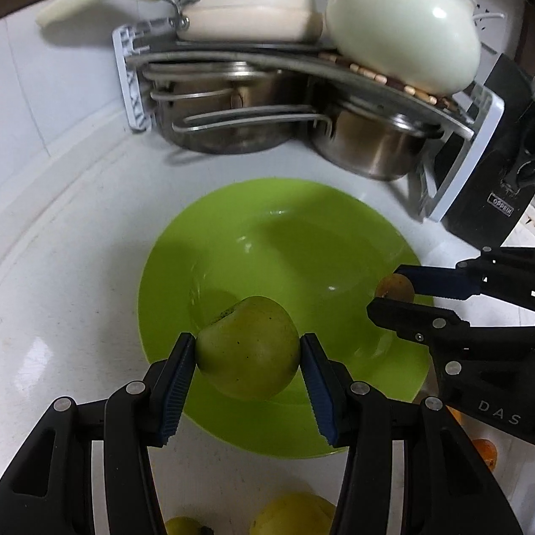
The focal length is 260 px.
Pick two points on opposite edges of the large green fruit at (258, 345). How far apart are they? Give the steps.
Real span ≈ 4.5 cm
Edge pixels: (212, 383), (291, 319)
Span in pixels = √((291 - 212)² + (383 - 319)²) = 102 px
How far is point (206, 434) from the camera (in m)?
0.14
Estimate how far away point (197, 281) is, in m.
0.19
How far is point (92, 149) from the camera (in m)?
0.27
